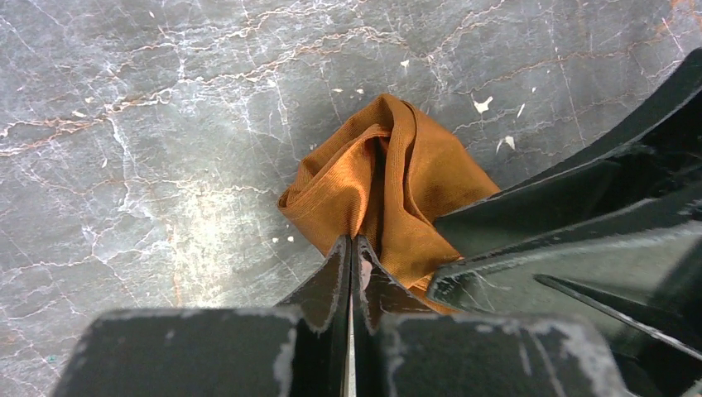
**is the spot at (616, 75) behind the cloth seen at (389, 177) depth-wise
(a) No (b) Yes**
b

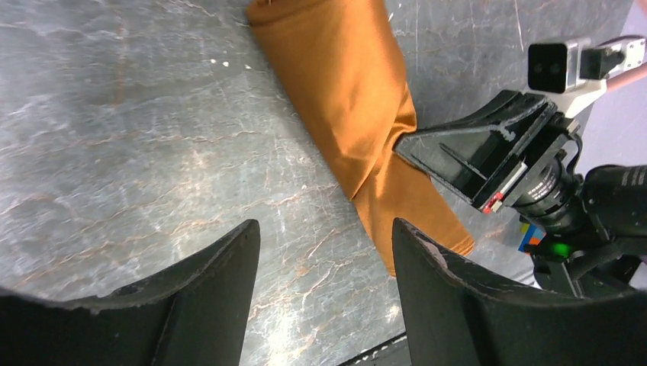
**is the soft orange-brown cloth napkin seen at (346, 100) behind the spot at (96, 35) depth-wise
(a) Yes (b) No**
a

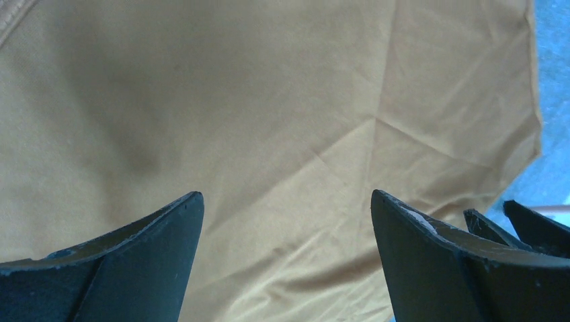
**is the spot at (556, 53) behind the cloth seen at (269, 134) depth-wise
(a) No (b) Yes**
b

